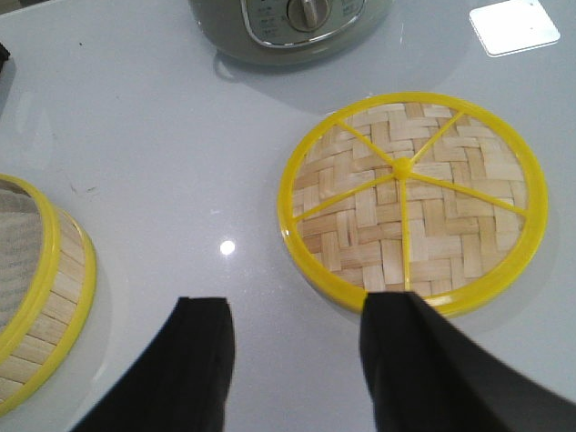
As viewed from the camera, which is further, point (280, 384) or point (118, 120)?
point (118, 120)

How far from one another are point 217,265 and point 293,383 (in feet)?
0.408

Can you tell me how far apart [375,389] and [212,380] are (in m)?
0.034

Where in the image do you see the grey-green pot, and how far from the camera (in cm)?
(289,21), 43.2 cm

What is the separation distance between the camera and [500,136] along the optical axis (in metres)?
0.388

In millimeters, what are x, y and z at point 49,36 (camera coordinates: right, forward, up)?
(-348, 654, 262)

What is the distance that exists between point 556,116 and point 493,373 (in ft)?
1.370

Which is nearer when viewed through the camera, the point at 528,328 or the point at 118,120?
the point at 528,328

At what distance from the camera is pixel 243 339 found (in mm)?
367

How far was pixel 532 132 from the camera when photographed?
1.349 ft

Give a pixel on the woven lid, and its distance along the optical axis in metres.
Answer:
(412, 203), 0.355 metres

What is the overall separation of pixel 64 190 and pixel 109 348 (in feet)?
0.650

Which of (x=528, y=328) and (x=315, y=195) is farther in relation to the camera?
(x=315, y=195)

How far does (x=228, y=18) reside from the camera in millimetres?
453

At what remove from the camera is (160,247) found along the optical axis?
0.428 m

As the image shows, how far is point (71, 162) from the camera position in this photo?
511 millimetres

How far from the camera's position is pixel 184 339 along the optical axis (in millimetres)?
90

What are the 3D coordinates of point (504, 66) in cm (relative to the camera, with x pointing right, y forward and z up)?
(21.9, 45.6, 15.1)

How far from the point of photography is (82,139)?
1.730ft
